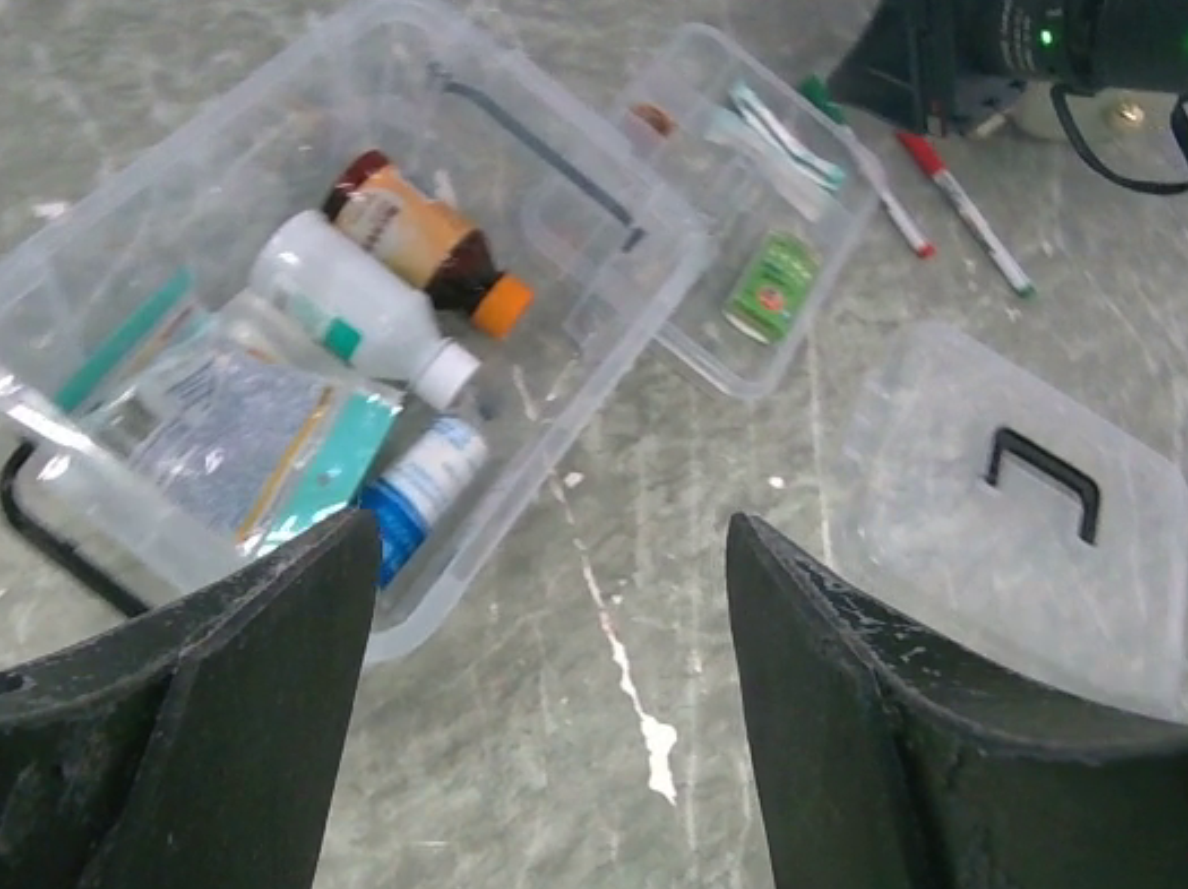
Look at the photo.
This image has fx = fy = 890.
How far is the white bottle at 329,283 from the brown bottle at 415,231?
a. 12 mm
b. 47 mm
c. 24 mm
Answer:
b
Before I pick it up, is the white bottle at 329,283 wider than 20 mm?
a. Yes
b. No
Answer:
a
longest dimension the white bottle at 329,283
a. 190 mm
b. 100 mm
Answer:
b
Okay, and how long is the brown bottle at 415,231?
a. 162 mm
b. 261 mm
c. 100 mm
d. 422 mm
Answer:
c
How wide is the brown bottle at 415,231, so I know how far to open the claw?
a. 39 mm
b. 26 mm
Answer:
a
